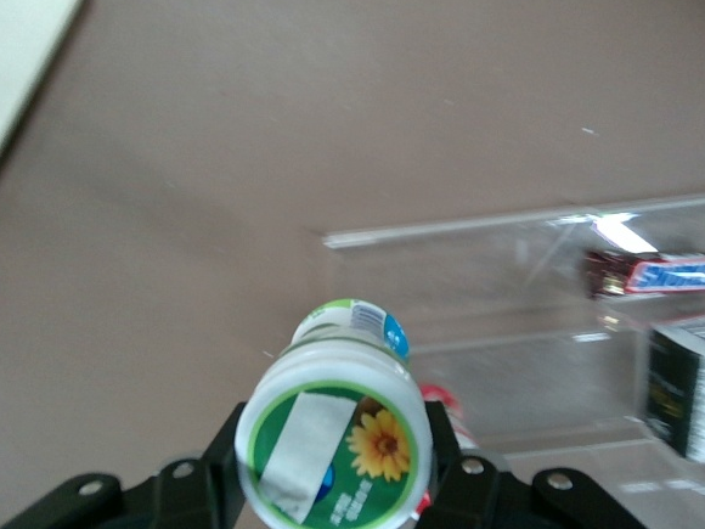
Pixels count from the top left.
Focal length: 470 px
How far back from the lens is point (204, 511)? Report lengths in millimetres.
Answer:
90 millimetres
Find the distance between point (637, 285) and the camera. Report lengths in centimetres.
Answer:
36.6 centimetres
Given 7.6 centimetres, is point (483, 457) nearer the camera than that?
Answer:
no
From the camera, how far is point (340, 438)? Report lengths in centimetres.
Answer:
12.3 centimetres
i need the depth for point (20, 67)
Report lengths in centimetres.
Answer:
39.9 centimetres
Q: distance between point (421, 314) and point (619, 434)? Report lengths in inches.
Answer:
8.5 inches
